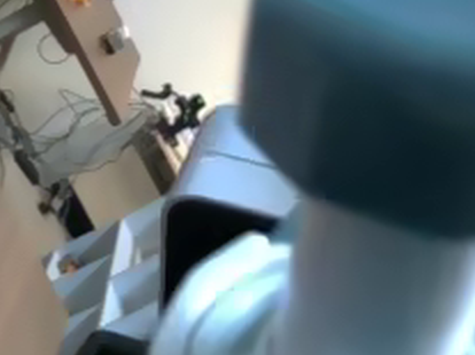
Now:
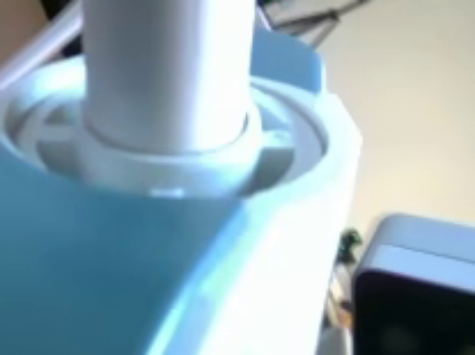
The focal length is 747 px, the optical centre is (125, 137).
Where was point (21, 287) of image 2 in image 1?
out of view
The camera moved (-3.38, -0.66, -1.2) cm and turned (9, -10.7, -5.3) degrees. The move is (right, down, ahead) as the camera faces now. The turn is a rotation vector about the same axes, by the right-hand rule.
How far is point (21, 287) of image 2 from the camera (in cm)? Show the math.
Match in image 1: out of view, so can't triangulate
Depth ≈ 6.0 cm
